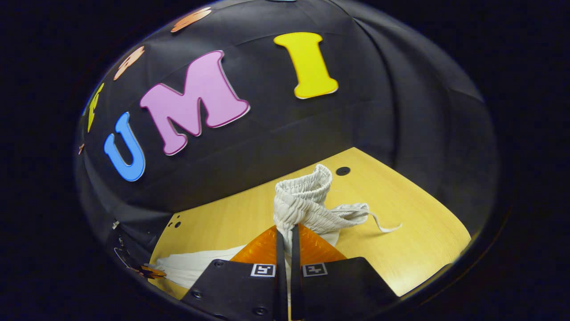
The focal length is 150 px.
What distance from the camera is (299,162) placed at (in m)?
0.570

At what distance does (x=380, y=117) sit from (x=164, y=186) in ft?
3.371

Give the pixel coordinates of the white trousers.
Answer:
[196, 267]

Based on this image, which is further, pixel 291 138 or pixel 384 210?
pixel 291 138

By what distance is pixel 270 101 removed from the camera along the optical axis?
0.408 metres

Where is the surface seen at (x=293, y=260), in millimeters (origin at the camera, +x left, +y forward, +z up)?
(-5, 75, -73)

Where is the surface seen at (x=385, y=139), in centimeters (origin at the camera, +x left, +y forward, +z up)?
(-46.1, 53.2, 13.0)

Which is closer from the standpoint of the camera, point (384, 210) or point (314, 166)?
point (384, 210)

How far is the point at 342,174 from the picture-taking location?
0.467m

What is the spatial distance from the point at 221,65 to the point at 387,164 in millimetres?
836

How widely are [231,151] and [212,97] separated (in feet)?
0.718

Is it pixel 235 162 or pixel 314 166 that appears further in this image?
pixel 314 166

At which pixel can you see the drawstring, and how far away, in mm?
[386, 230], 212 mm

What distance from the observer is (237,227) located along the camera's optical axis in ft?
1.305

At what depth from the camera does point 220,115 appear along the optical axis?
1.274 feet

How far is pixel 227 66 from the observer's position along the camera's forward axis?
311 millimetres

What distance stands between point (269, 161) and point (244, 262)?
46.9 cm

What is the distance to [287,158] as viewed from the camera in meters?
0.543

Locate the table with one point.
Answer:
[414,232]

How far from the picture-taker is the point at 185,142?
0.395 m
